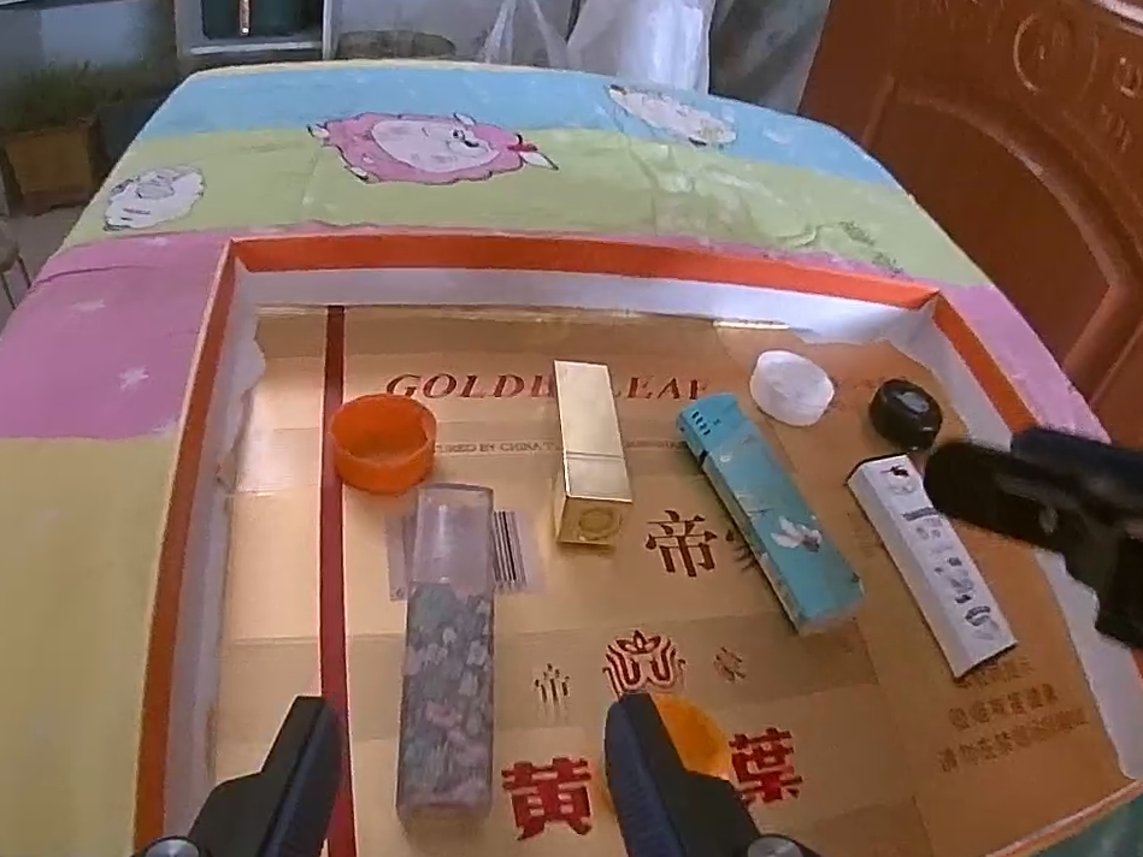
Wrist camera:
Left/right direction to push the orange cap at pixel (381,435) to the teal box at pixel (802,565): right.
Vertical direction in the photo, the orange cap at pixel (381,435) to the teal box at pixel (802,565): down.
